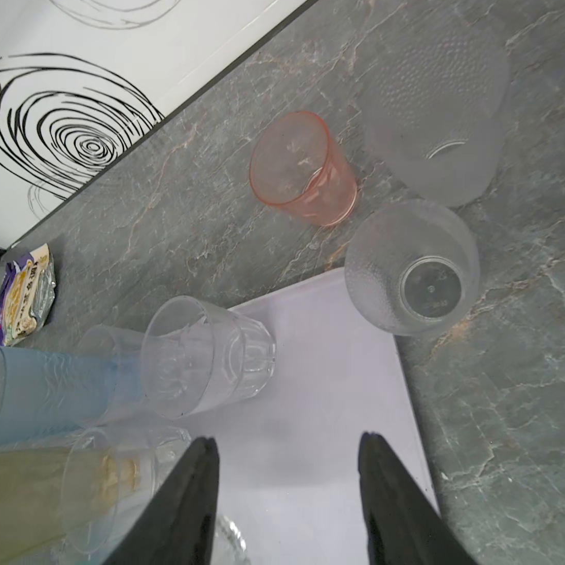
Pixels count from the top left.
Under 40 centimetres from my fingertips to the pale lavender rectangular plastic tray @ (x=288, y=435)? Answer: yes
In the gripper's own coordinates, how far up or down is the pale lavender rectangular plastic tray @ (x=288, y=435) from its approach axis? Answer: down 17.1 centimetres
